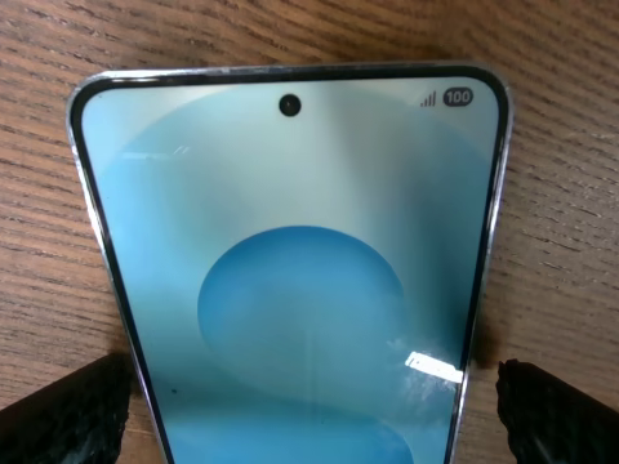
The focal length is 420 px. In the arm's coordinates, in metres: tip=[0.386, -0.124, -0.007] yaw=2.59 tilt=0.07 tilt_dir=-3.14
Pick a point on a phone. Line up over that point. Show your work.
Phone: at (294, 297)
Spot straight below the gripper: (317, 381)
Error right in the image ≈ -0.004 m
Error up in the image ≈ 0.024 m
Image right, in the arm's axes = (cos(yaw), sin(yaw)) = (cos(2.59), sin(2.59)) = (-0.852, 0.524)
Image up, in the arm's axes = (-sin(yaw), cos(yaw)) = (-0.524, -0.852)
Move = error right * image right + error up * image up = -0.004 * (-0.852, 0.524) + 0.024 * (-0.524, -0.852) = (-0.009, -0.023) m
Target = tip + move = (0.386, -0.124) + (-0.009, -0.023) = (0.377, -0.147) m
Length of the move = sqrt((-0.009)^2 + (-0.023)^2) = 0.025 m
Lined up already (within 0.02 m)? 0.025 >= 0.02, so no
